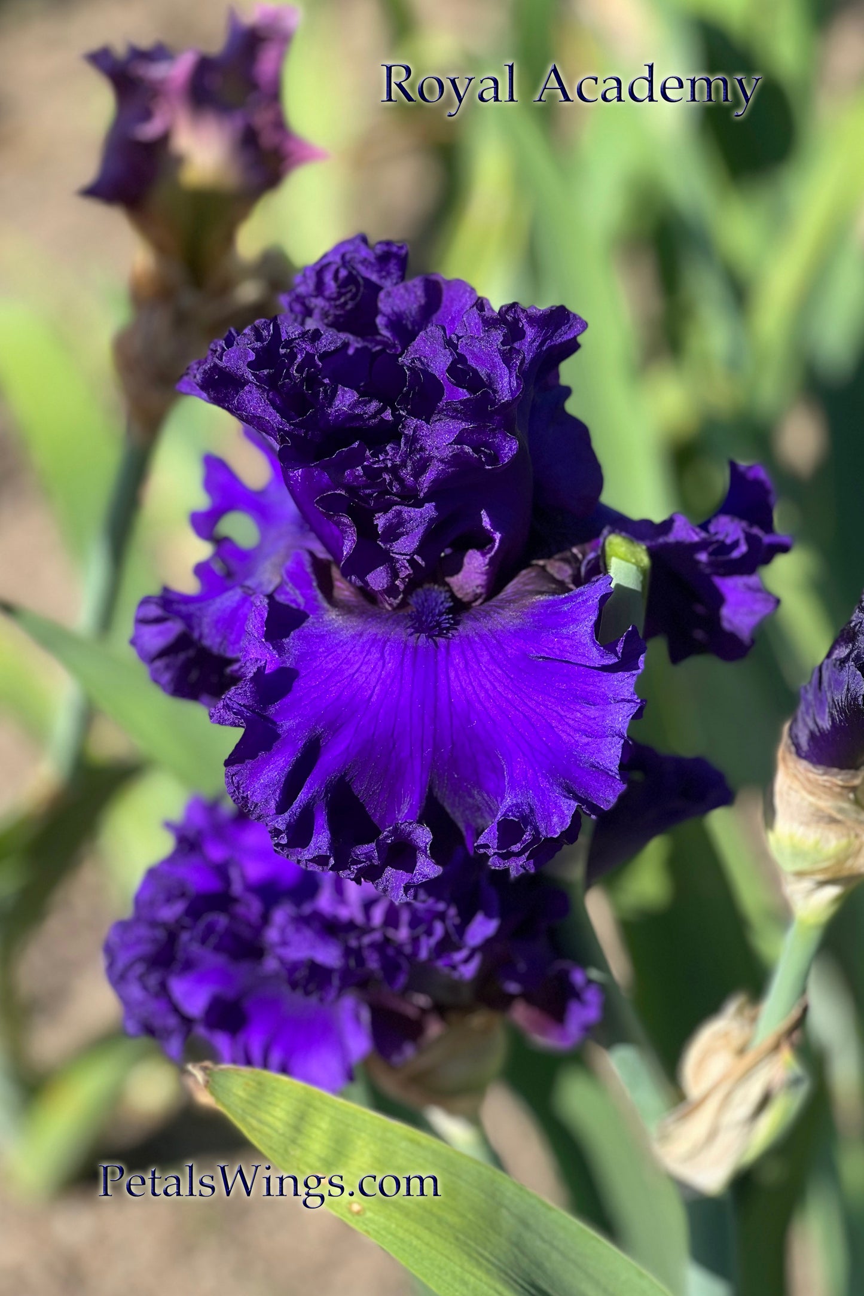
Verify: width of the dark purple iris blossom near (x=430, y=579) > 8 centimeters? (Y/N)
Y

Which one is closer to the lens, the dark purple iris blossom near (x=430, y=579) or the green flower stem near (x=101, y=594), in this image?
the dark purple iris blossom

